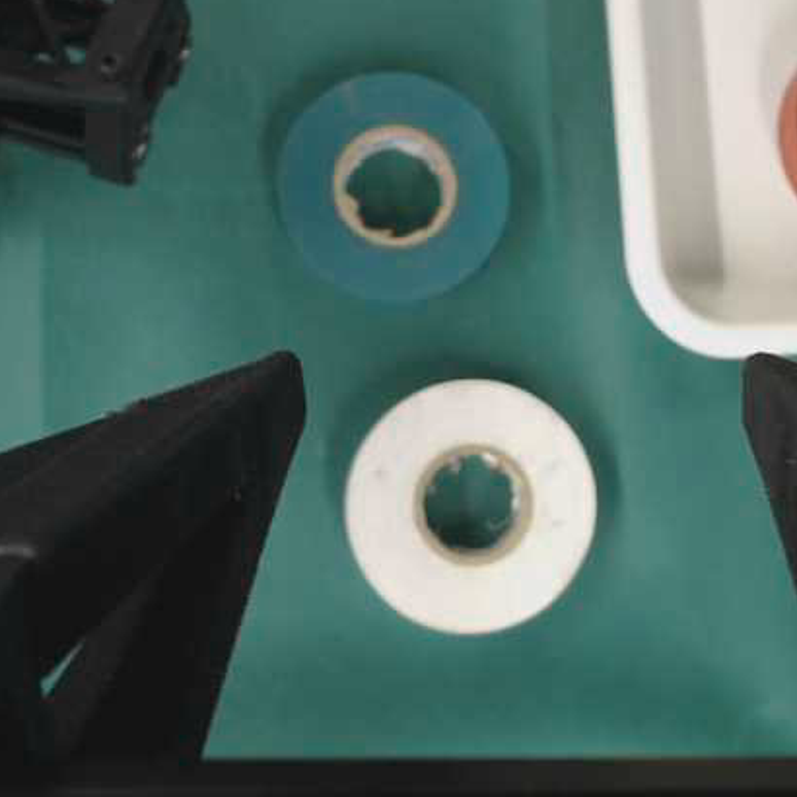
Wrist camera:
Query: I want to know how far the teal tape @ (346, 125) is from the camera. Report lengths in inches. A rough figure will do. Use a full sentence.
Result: From where the picture was taken, the teal tape @ (346, 125) is about 15in away.
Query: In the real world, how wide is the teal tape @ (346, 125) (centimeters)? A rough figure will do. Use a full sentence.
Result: The teal tape @ (346, 125) measures 7cm across.
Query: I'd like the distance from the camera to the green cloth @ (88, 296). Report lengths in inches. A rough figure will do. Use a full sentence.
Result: In camera coordinates, the green cloth @ (88, 296) has a depth of 15in.
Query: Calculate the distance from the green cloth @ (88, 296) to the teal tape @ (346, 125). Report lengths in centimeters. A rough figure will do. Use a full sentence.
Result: Measured point to point, the green cloth @ (88, 296) and the teal tape @ (346, 125) are 9cm apart.
